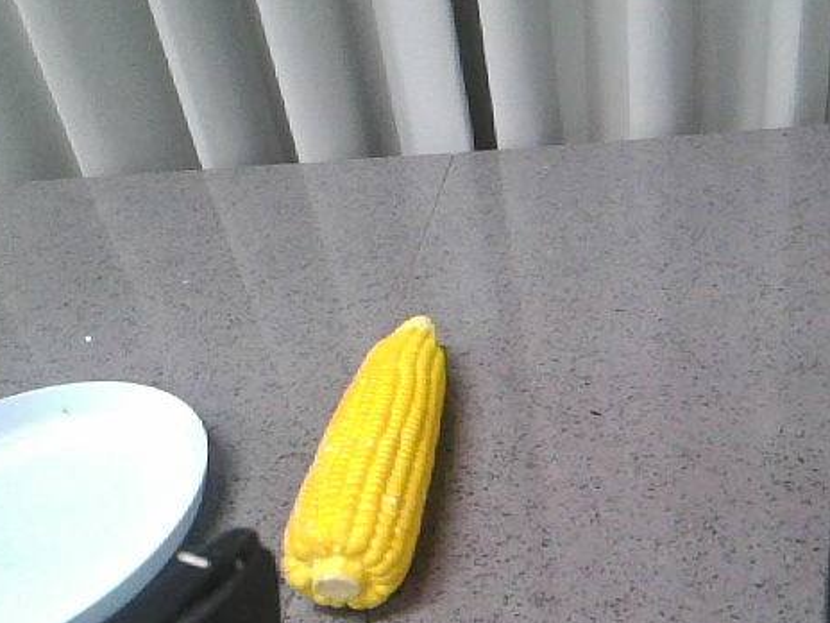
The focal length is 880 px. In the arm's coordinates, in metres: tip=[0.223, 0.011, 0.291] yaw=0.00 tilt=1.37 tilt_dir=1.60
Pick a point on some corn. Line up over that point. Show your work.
Corn: pixel (355, 521)
Where the gripper would land: below the picture
Error right in the picture: about -0.094 m
Error up in the picture: about 0.163 m
Picture right, in the arm's axes = (cos(yaw), sin(yaw)) = (cos(0.00), sin(0.00)) = (1.000, 0.000)
Picture up, in the arm's axes = (-sin(yaw), cos(yaw)) = (0.000, 1.000)
Move = error right * picture right + error up * picture up = -0.094 * (1.000, 0.000) + 0.163 * (0.000, 1.000) = (-0.094, 0.163) m
Target = tip + move = (0.223, 0.011) + (-0.094, 0.163) = (0.129, 0.174) m
Length of the move = sqrt((-0.094)^2 + 0.163^2) = 0.188 m
Lined up already (within 0.02 m)? 0.188 >= 0.02, so no
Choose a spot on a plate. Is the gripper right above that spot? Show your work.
Plate: pixel (88, 468)
Where the gripper would land: below the picture
Error right in the picture: about -0.253 m
Error up in the picture: about 0.255 m
Picture right, in the arm's axes = (cos(yaw), sin(yaw)) = (cos(0.00), sin(0.00)) = (1.000, 0.000)
Picture up, in the arm's axes = (-sin(yaw), cos(yaw)) = (0.000, 1.000)
Move = error right * picture right + error up * picture up = -0.253 * (1.000, 0.000) + 0.255 * (0.000, 1.000) = (-0.253, 0.255) m
Target = tip + move = (0.223, 0.011) + (-0.253, 0.255) = (-0.030, 0.266) m
Length of the move = sqrt((-0.253)^2 + 0.255^2) = 0.359 m
Lined up (within 0.02 m)? 0.359 >= 0.02, so no
